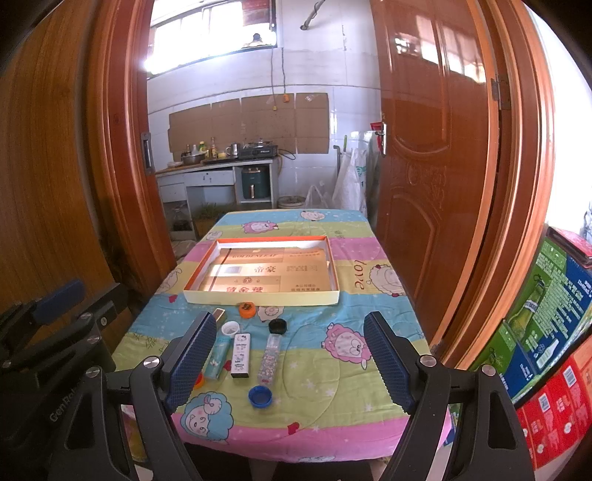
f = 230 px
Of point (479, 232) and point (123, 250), point (123, 250) is higher.
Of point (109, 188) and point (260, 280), point (260, 280) is lower.
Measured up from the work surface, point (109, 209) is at 208 mm.
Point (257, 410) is 0 mm above the work surface.
